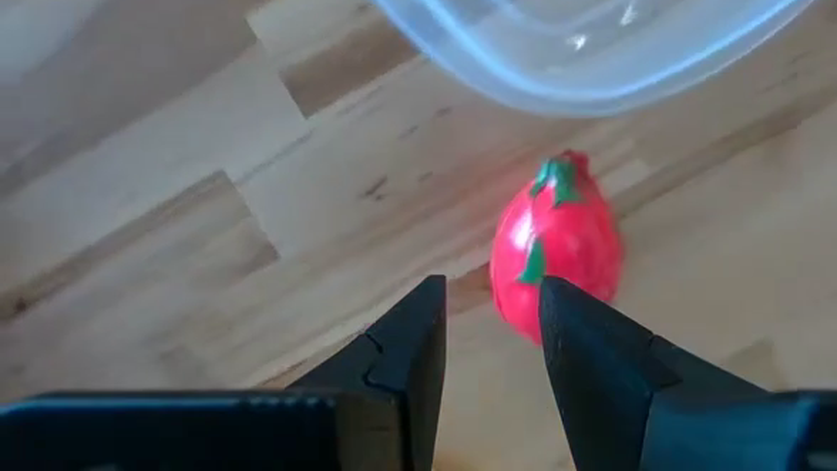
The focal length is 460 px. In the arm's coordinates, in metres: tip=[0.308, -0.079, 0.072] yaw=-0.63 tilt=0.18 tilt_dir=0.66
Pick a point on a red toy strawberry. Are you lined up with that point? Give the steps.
Red toy strawberry: pixel (557, 255)
Going straight down, the gripper lands at: (473, 226)
Offset right in the picture: about 0.024 m
Offset up in the picture: about -0.001 m
Picture right, in the arm's axes = (cos(yaw), sin(yaw)) = (cos(-0.63), sin(-0.63)) = (0.808, -0.589)
Picture up, in the arm's axes = (-sin(yaw), cos(yaw)) = (0.589, 0.808)
Move = offset right * picture right + offset up * picture up = 0.024 * (0.808, -0.589) + (-0.001) * (0.589, 0.808) = (0.019, -0.015) m
Goal = tip + move = (0.308, -0.079) + (0.019, -0.015) = (0.327, -0.094) m
Distance to move = sqrt(0.019^2 + (-0.015)^2) = 0.024 m
Lined up (within 0.02 m)? 0.024 >= 0.02, so no
